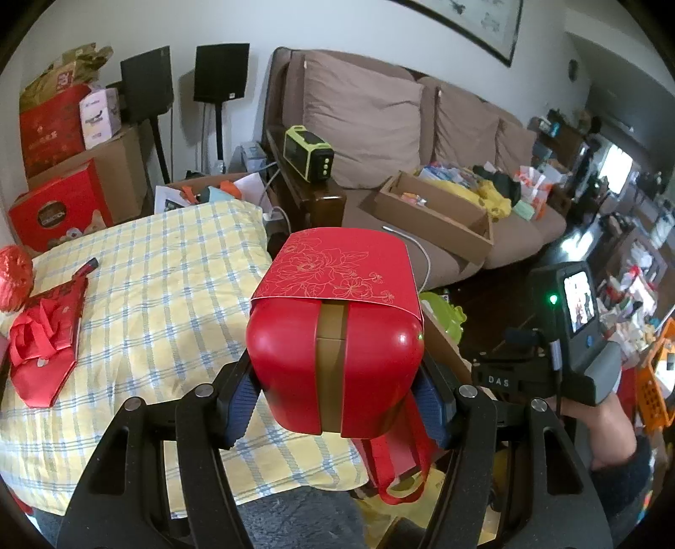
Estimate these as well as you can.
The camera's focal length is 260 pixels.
Between the spot at pixel (292, 483) and the spot at pixel (301, 86), the one more in the foreground is the spot at pixel (292, 483).
Seen from the camera, the spot at pixel (193, 382) lies at a depth of 198 millimetres.
From the viewpoint of this photo, the spot at pixel (411, 448) is 229 millimetres away.
Measured from the camera, the spot at pixel (444, 305) is 692 millimetres away.
The camera's distance to the spot at pixel (511, 284) comes out to 1307 millimetres.
The spot at pixel (455, 359) appears at a camera distance of 362 millimetres.
Taking depth into account, the spot at pixel (301, 86) and the spot at pixel (444, 305) are 877 millimetres apart.
